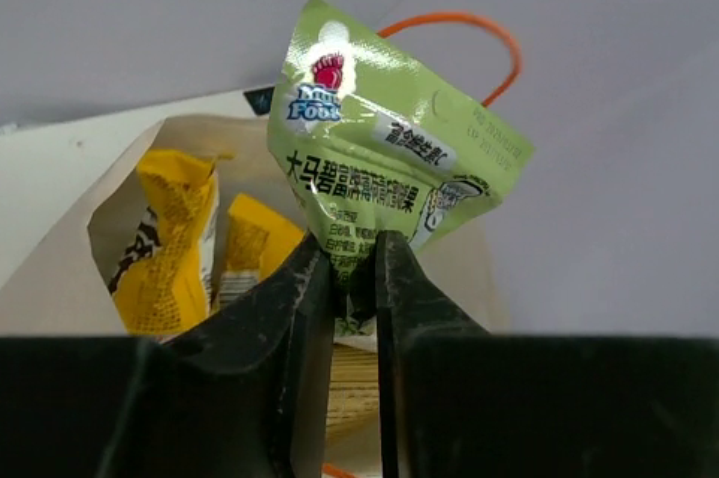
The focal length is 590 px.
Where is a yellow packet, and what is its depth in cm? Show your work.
Position in the image: (262, 236)
Endpoints: (218, 293), (273, 211)
Span in the image = √((273 − 218)² + (293 − 211)²) = 99 px
Physical span ≈ 4.7 cm
Distance = focal length × physical span ÷ span in the image = 590 × 4.7 ÷ 99 = 28.0 cm
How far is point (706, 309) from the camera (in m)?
0.629
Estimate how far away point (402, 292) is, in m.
0.099
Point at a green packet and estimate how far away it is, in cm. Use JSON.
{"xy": [381, 148], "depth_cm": 13.5}
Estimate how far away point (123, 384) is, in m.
0.036
